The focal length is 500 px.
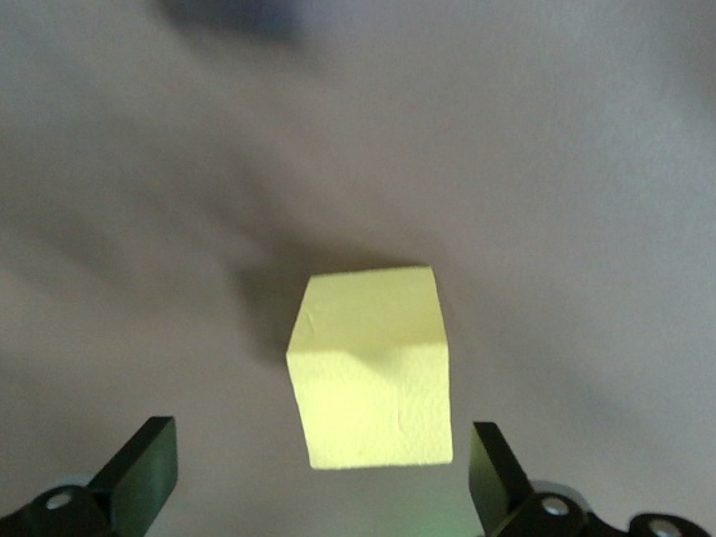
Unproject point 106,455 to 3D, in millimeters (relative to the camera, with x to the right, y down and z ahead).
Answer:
(-146, 108, 290)

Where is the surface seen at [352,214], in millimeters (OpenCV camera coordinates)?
(-3, -24, 220)

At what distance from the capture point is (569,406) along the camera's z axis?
0.850 feet

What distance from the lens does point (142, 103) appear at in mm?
203

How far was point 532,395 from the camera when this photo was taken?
0.845ft

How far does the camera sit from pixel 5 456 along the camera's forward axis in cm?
29.4

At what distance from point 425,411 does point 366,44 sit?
0.139 metres

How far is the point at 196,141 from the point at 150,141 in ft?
0.066

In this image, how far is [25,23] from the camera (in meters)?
0.192

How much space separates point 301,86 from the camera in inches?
7.78

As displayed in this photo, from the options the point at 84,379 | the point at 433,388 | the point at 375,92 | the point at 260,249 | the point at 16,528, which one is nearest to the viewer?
the point at 16,528

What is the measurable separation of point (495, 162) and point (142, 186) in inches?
6.03

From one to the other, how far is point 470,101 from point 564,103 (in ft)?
0.122

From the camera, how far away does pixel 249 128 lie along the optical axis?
0.675 ft

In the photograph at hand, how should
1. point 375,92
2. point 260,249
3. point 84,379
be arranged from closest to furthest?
point 375,92 → point 260,249 → point 84,379

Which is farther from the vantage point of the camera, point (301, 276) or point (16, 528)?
point (301, 276)

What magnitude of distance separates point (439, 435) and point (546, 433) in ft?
0.370

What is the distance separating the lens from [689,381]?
0.249 m

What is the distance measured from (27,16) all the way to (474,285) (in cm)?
21.6

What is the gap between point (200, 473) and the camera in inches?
11.51

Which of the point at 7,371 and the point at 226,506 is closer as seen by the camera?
the point at 7,371

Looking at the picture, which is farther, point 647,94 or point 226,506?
point 226,506

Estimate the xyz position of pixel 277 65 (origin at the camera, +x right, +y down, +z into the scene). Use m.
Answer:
(-0.032, -0.080, 0.194)
